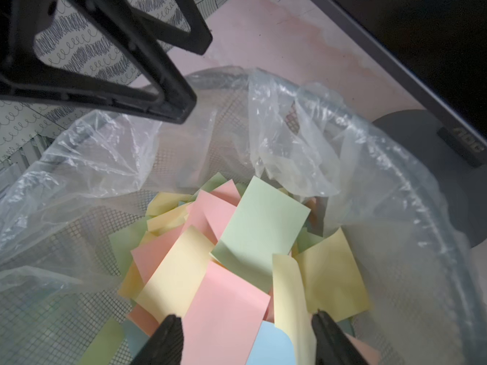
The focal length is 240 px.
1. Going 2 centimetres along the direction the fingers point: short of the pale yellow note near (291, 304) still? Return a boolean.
True
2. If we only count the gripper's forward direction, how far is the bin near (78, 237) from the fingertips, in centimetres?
7.0 centimetres
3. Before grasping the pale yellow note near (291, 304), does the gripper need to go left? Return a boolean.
False
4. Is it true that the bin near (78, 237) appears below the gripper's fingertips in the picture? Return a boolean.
False
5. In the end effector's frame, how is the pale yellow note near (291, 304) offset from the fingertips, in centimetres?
Right 3.1 centimetres; down 5.2 centimetres; forward 5.2 centimetres
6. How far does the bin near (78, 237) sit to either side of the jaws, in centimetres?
Left 11.2 centimetres
